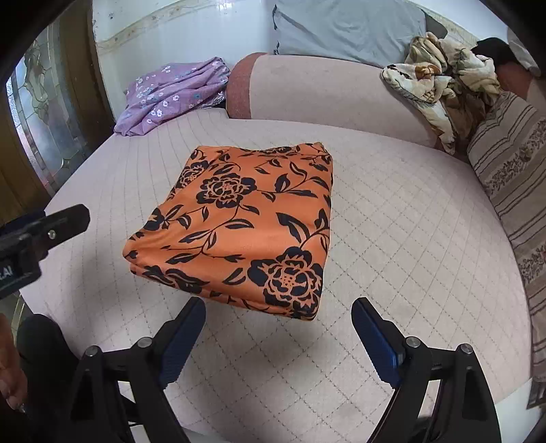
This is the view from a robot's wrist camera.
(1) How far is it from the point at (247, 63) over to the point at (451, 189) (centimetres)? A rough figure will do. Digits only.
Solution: 67
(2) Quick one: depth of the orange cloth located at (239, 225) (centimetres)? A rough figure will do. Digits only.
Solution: 22
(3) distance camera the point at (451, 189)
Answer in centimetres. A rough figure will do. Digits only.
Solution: 37
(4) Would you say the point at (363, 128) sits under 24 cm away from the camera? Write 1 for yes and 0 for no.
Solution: 0
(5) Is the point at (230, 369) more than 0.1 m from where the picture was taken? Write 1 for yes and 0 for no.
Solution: 1
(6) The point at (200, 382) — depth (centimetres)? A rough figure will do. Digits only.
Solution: 17
